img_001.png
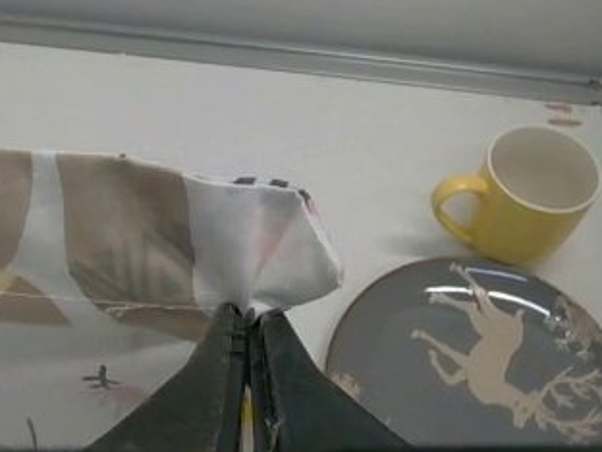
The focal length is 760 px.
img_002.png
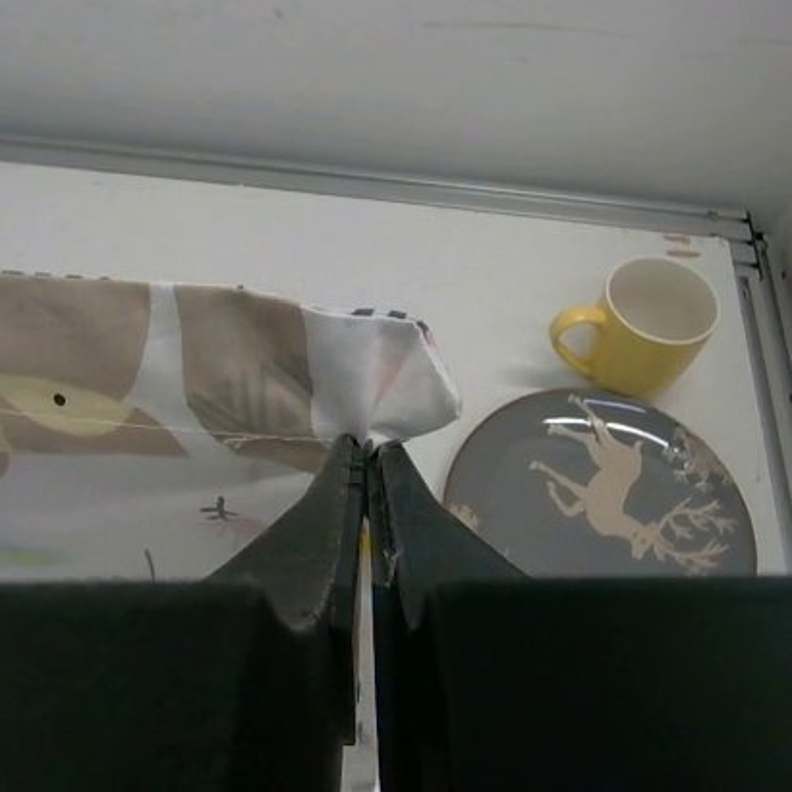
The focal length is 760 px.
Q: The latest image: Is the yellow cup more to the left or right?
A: Right
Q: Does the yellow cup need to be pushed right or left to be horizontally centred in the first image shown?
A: Left
